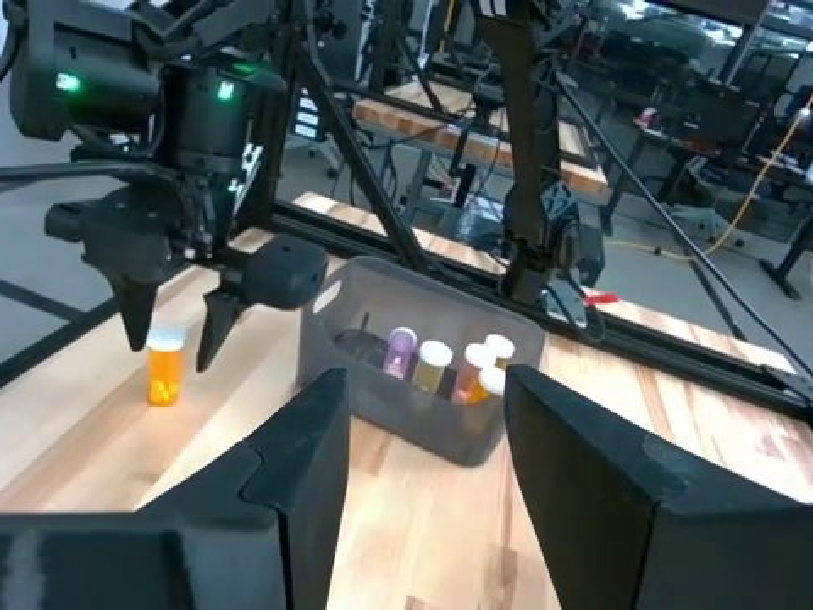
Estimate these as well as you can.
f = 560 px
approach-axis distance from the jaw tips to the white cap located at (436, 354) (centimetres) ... 31.2
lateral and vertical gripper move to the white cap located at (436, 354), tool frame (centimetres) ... right: 2.9 and down: 14.3
